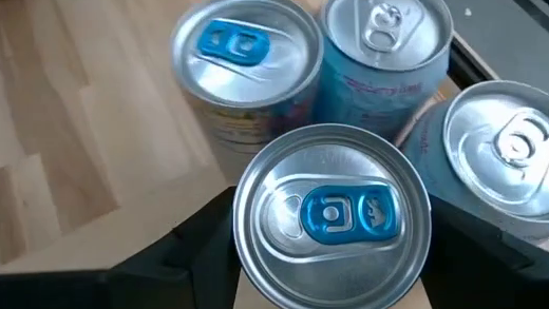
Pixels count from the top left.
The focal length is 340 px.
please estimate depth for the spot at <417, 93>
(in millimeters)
The spot at <417, 93> sits about 134 mm away.

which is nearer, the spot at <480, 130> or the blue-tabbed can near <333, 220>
Closer: the blue-tabbed can near <333, 220>

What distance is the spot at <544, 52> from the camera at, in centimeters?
132.4 cm, roughly.

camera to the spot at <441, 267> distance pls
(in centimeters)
Close to 8.0 cm.

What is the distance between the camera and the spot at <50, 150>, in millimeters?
Approximately 303 mm.

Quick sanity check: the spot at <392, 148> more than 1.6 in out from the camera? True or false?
true

